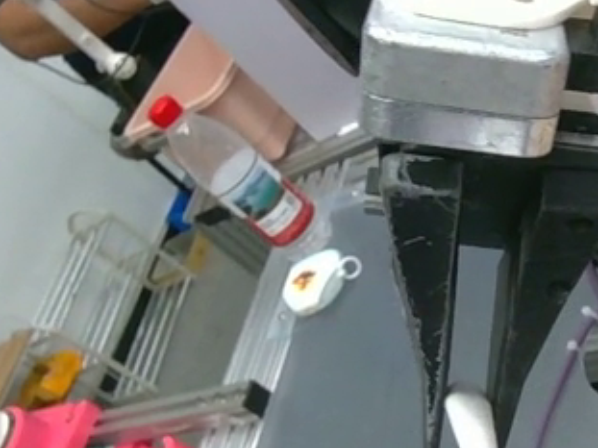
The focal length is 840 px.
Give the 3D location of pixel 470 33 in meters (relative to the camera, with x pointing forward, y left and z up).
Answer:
(0.165, -0.034, 0.038)

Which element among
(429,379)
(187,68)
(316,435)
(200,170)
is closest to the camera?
(429,379)

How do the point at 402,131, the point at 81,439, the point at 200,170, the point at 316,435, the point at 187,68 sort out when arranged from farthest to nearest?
the point at 187,68 > the point at 81,439 > the point at 200,170 > the point at 316,435 > the point at 402,131

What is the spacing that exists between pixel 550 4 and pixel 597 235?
7.8 centimetres

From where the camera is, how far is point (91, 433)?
102.1 centimetres

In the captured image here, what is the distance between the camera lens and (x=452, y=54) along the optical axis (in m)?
0.163

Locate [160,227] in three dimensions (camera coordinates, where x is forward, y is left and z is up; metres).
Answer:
(3.168, 0.467, -0.019)

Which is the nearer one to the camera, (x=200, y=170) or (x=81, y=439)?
(x=200, y=170)

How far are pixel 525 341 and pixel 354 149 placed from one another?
0.864 meters

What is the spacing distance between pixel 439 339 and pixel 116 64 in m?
1.246

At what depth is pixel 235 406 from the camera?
84.5 centimetres

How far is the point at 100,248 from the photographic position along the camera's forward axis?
299.0 cm

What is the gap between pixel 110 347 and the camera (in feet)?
9.540

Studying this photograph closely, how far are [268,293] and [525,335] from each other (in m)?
0.736

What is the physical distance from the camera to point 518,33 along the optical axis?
16.6 centimetres

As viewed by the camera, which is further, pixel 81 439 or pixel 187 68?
pixel 187 68

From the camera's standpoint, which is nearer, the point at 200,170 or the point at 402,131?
the point at 402,131

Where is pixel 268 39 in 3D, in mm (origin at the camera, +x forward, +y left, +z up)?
(1062, 31, 222)

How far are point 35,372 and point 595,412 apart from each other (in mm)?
2274

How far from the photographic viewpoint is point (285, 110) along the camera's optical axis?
1.208 meters

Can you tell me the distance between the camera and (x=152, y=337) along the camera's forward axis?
2887mm

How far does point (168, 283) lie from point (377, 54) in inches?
115.01

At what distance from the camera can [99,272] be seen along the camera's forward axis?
9.730 ft
